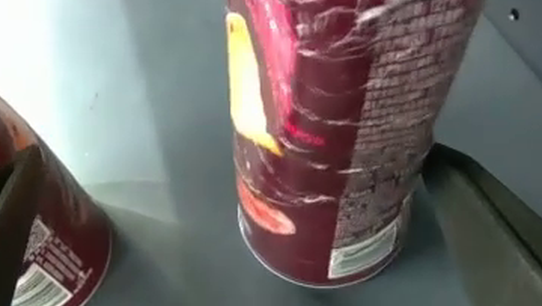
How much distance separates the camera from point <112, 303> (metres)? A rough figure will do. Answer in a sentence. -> Its depth is about 0.19 m.
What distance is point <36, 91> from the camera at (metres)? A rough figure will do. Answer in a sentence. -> It's roughly 0.26 m from the lens.
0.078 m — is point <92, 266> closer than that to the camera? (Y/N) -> N
